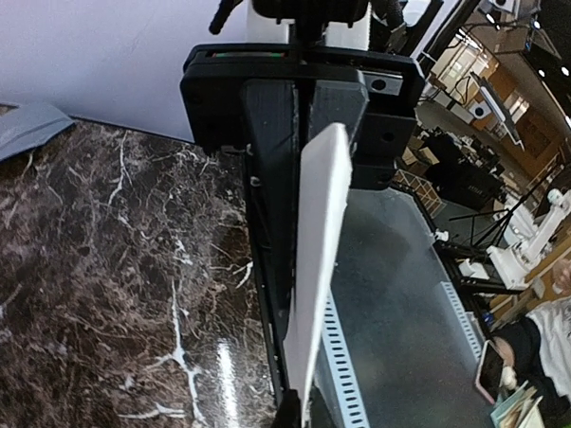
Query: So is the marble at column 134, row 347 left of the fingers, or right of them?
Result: Left
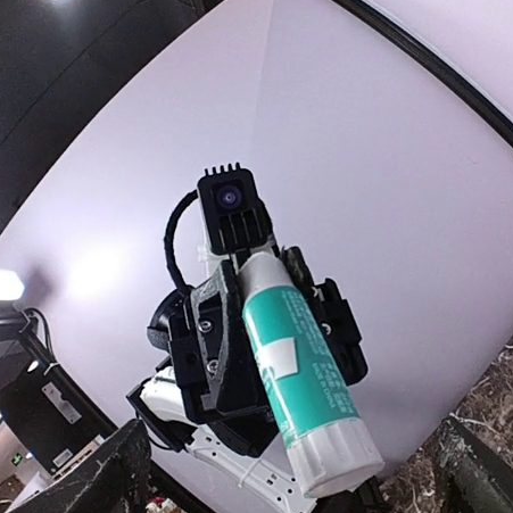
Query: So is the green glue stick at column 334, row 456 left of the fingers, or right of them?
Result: Right
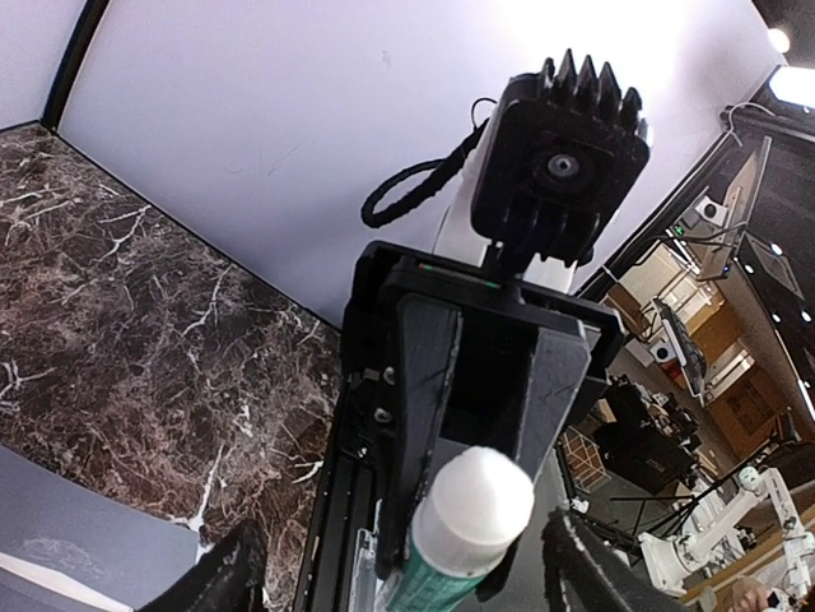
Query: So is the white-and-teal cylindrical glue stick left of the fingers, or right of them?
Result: Right
